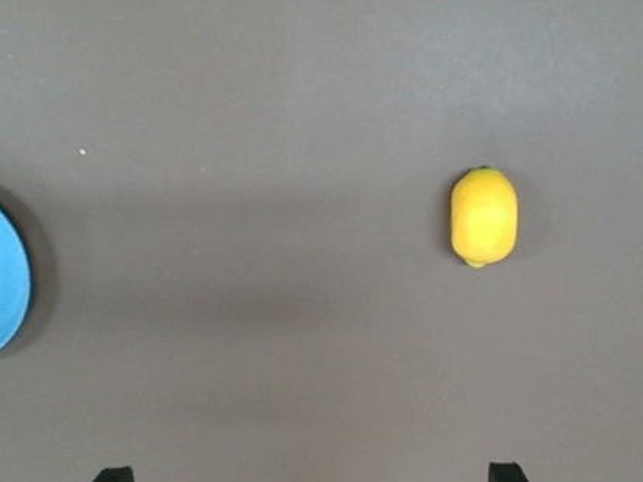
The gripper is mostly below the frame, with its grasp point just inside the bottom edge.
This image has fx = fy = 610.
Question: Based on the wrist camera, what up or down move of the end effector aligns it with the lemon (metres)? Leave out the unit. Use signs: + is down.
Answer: -0.07

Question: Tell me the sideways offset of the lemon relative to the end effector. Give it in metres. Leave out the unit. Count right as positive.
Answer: 0.13

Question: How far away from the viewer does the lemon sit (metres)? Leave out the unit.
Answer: 0.52

